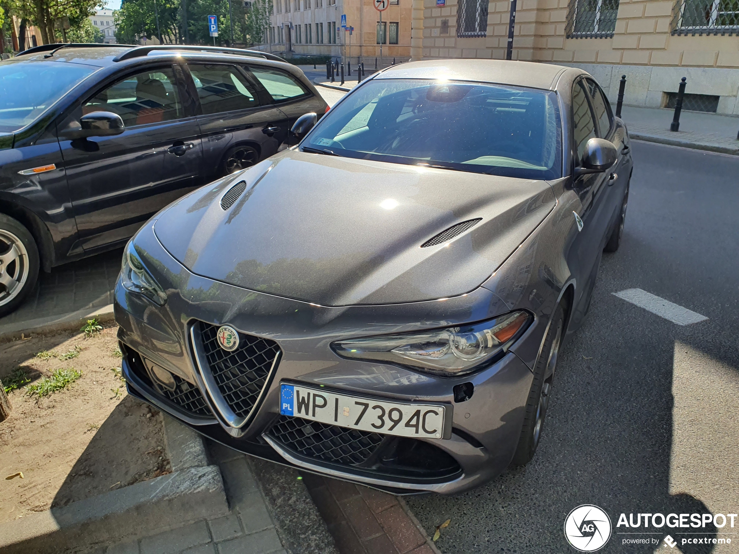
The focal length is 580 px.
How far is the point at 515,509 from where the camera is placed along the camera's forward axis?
2.35m

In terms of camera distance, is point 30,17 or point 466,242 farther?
point 30,17

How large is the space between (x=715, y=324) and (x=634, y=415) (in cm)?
148

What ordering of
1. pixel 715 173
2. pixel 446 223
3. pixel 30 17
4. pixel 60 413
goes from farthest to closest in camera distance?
pixel 30 17 > pixel 715 173 > pixel 60 413 > pixel 446 223

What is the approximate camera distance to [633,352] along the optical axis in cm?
356

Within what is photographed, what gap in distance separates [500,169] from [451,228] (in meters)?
0.74

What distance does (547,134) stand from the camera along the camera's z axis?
3047 mm

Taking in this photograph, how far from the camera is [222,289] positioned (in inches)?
82.7

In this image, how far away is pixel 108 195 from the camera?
4.25 metres

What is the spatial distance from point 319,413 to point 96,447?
1.30 meters

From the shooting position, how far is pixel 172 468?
2.44m

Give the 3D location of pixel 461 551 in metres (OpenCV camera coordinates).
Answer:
(0.34, 1.03, 2.17)

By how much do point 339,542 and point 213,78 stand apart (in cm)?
420

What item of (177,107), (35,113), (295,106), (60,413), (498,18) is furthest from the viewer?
(498,18)

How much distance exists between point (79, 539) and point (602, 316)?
3.39 metres

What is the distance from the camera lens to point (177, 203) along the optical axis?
9.60 feet

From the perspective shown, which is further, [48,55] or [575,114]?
[48,55]

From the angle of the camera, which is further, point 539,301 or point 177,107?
point 177,107

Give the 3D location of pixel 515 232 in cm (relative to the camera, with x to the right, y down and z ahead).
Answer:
(59, -18, 234)

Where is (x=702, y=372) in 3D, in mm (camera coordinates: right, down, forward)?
(1938, 553, 3355)

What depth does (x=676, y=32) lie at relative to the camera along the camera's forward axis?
15867mm

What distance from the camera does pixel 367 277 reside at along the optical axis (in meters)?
2.07

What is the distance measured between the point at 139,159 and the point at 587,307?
3.38 m
